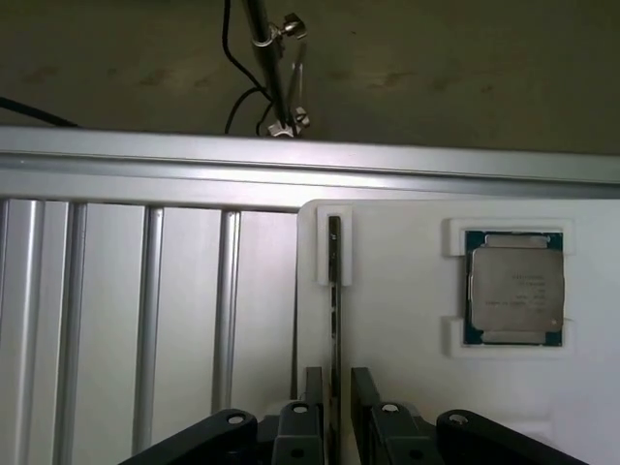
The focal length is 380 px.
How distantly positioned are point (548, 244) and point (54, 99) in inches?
51.36

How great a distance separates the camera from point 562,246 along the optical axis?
17.3 centimetres

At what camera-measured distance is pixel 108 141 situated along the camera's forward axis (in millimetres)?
197

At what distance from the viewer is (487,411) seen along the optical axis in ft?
0.60

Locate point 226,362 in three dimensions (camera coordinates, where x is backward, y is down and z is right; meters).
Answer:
(-0.196, 0.065, -0.043)

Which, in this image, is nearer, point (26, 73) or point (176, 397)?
point (176, 397)

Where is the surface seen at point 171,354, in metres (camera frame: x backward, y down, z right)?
(-0.194, 0.060, -0.070)

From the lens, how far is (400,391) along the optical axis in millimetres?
184

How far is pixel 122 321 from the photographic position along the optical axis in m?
0.19

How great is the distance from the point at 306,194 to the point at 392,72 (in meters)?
1.03

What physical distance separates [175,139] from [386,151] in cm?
10.9

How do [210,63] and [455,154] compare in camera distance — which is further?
[210,63]

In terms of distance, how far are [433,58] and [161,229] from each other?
3.680 ft

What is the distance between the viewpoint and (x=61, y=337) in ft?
0.64

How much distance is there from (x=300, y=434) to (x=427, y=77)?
3.850 ft

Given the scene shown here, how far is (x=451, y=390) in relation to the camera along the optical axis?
183 mm

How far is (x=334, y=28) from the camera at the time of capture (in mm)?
1099

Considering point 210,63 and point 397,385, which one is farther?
point 210,63

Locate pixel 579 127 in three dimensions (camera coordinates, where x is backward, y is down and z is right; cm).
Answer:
(-108.0, -31.4, 77.5)

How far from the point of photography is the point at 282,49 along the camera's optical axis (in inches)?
16.21

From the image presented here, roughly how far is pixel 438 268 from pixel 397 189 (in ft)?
0.15
